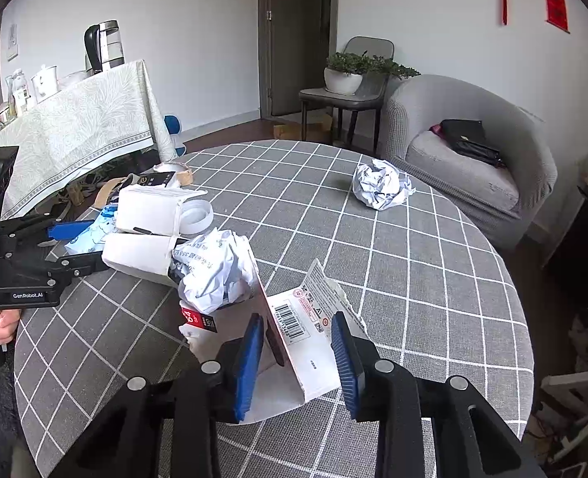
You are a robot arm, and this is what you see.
Question: Which is nearer to the camera, would you say: the spot at pixel column 331, row 387 or the spot at pixel column 89, row 304?
Answer: the spot at pixel column 331, row 387

Question: Estimate the distance that separates the spot at pixel column 360, row 269 and the spot at pixel column 89, row 304. Measure in inches.
Answer: ~8.7 inches

Question: From the camera, how far is the spot at pixel column 460, row 175, in inches?
Answer: ~29.8 inches

Question: How far is the spot at pixel column 341, row 328 from where the picture was taken, in inches?
Answer: ~3.9 inches

